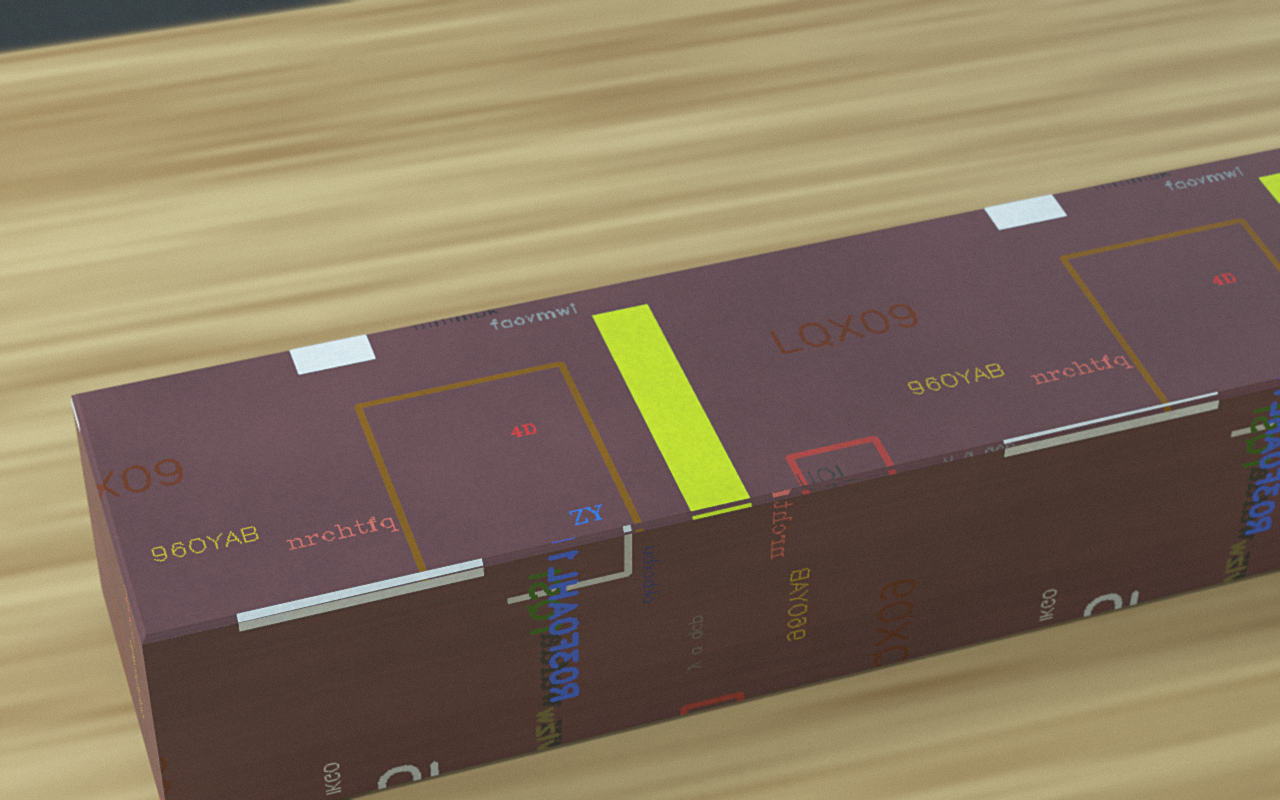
Question: what's the real distance the spot at pixel (99, 607) to the spot at pixel (119, 587)
1: 4.0 centimetres
2: 2.4 centimetres
Answer: 1

Question: The spot at pixel (912, 237) — depth?
1: 73.8 centimetres
2: 41.0 centimetres
3: 22.8 centimetres
Answer: 2

Question: Distance from camera to the spot at pixel (516, 742): does it exceed 70 centimetres?
1: Yes
2: No
Answer: 2

Question: If you stretched a string from the spot at pixel (912, 237) straight to the spot at pixel (898, 585), how long would it be?
1: 2.9 centimetres
2: 5.3 centimetres
3: 9.8 centimetres
Answer: 2

Question: In three-dimensional space, how far apart are the spot at pixel (1231, 474) and the spot at pixel (516, 742)?
1: 10.5 centimetres
2: 21.5 centimetres
Answer: 1

